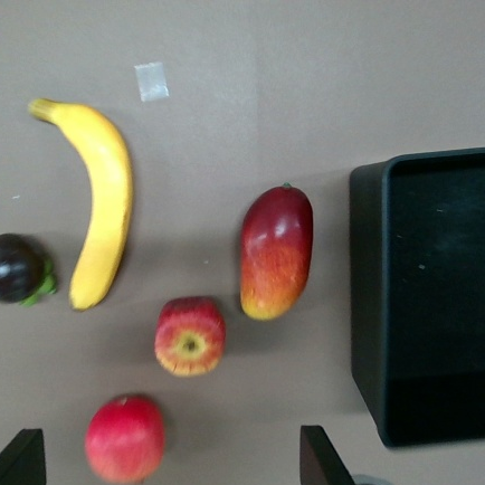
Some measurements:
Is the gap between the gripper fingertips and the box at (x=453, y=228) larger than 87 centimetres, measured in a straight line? No
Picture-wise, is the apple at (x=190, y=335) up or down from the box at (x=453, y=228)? Down
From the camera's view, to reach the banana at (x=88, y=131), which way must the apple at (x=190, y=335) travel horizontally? Left
